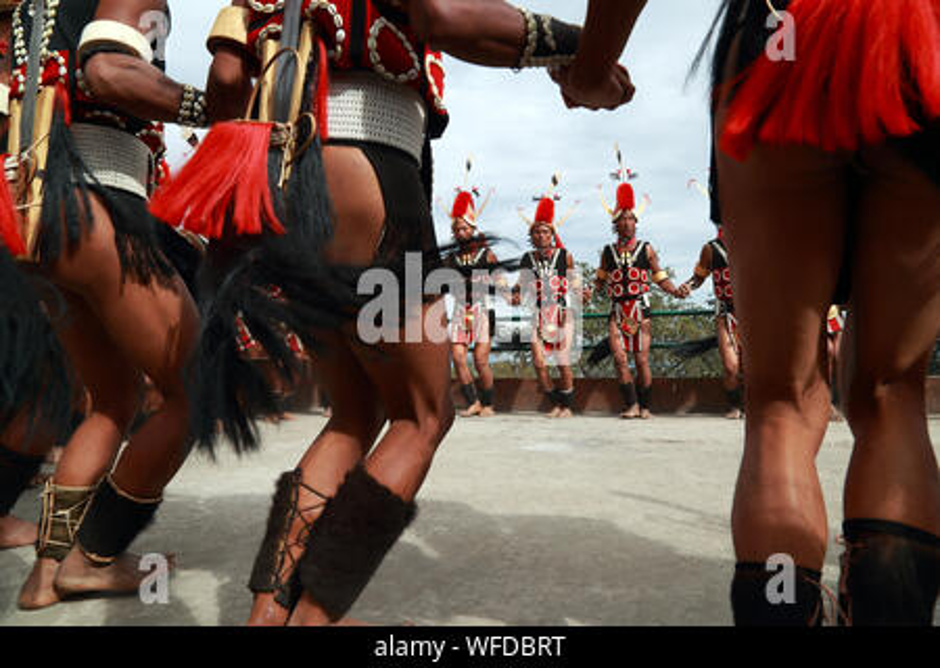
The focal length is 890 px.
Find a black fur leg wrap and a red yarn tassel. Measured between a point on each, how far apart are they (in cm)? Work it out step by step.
Black fur leg wrap: pixel (351, 541), depth ~ 143.4 cm
Red yarn tassel: pixel (222, 184), depth ~ 140.3 cm
Difference across the image ~ 60.4 cm
Depth difference = 143.4 - 140.3 = 3.1 cm
Total distance = sqrt(difference across the image**2 + depth difference**2) = sqrt(60.4**2 + 3.1**2) = 60.5 cm
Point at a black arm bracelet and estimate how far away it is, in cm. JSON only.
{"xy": [548, 40], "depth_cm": 143.5}
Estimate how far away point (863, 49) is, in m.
1.134
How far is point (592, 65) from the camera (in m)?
1.383
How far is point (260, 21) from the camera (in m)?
1.517
